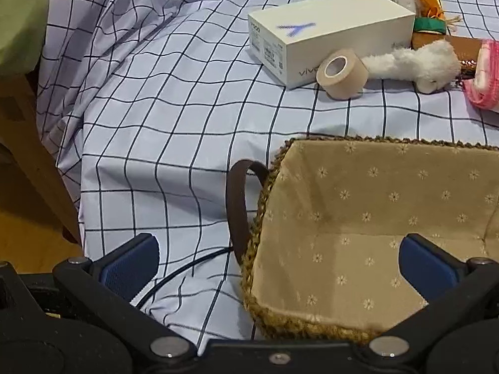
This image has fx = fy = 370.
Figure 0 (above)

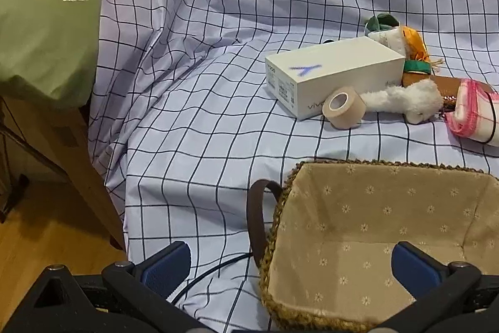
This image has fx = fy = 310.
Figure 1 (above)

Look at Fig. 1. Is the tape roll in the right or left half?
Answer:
right
